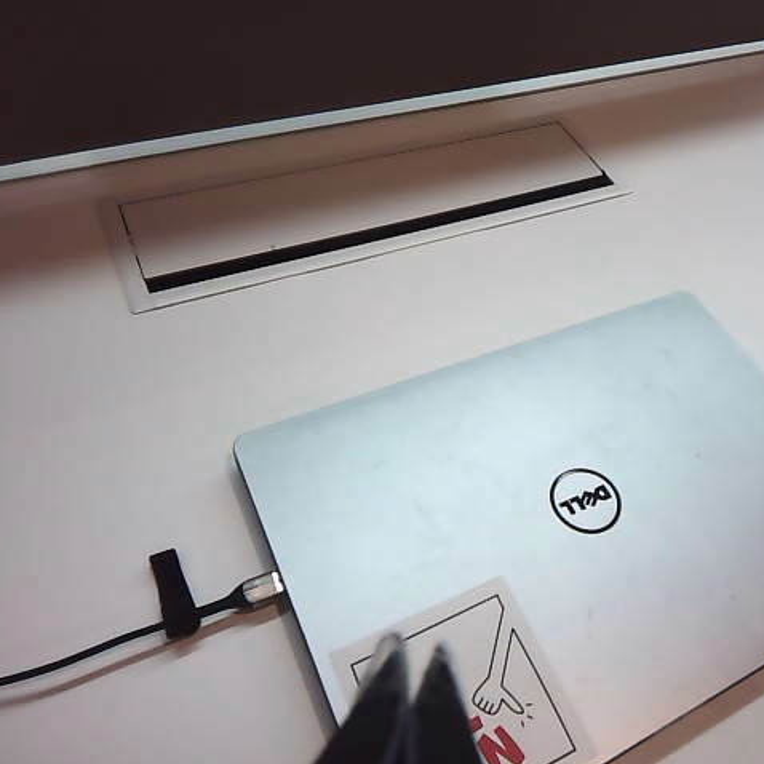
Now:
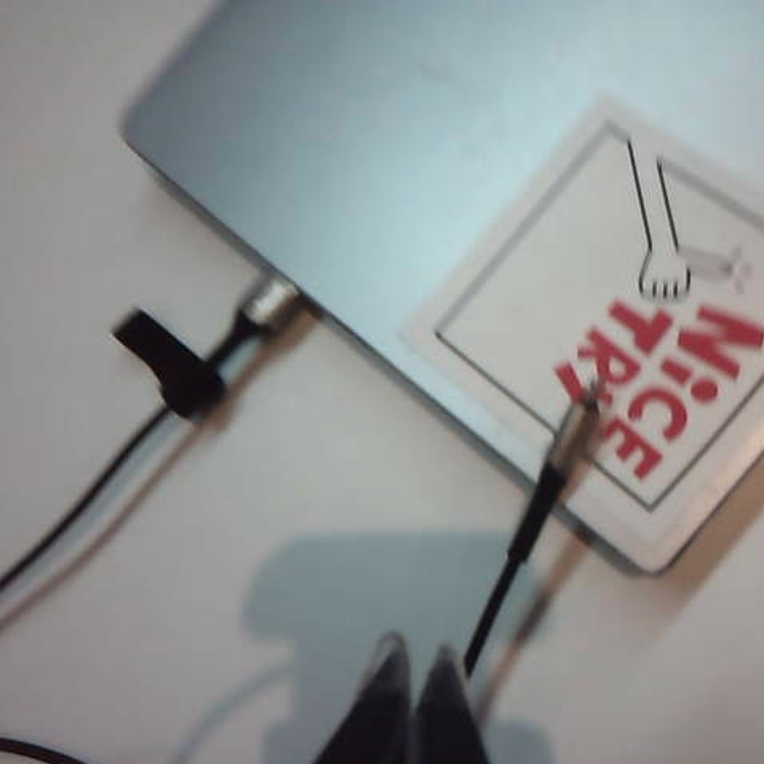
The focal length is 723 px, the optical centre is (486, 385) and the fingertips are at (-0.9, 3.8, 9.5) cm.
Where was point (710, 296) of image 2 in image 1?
[506, 722]
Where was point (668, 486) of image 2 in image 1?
out of view
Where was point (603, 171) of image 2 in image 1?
[483, 619]
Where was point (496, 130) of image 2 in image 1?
[440, 564]
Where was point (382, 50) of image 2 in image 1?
[402, 485]
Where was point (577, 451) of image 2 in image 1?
out of view
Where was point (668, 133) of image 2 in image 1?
[524, 617]
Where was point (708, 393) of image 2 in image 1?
out of view
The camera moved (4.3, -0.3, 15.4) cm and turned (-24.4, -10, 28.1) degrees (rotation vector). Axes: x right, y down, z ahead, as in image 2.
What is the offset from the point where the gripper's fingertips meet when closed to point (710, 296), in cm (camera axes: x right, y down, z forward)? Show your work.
Match in image 1: (506, 722)
Lens distortion: small, but the point shifts too little to triangulate reliably
Depth ≈ 18.7 cm
Right of the camera = (x - centre x) * depth / focal length = (710 - 486) * 18.7 / 723 = 5.8 cm
Down from the camera = (y - centre y) * depth / focal length = (296 - 385) * 18.7 / 723 = -2.3 cm
From the fingertips = (right, down, depth) - fingertips = (5.8, -2.3, 18.7) - (-0.9, 3.8, 9.5) = (6.7, -6.1, 9.2) cm
Would the fingertips close on that exact spot? no
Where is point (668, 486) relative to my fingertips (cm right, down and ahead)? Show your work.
Match in image 1: out of view, so can't triangulate
Depth ≈ 18.0 cm
Right of the camera = (x - centre x) * depth / focal length = (668 - 486) * 18.0 / 723 = 4.5 cm
Down from the camera = (y - centre y) * depth / focal length = (486 - 385) * 18.0 / 723 = 2.5 cm
From the fingertips = (right, down, depth) - fingertips = (4.5, 2.5, 18.0) - (-0.9, 3.8, 9.5) = (5.4, -1.3, 8.5) cm
Would the fingertips close on that exact spot? no
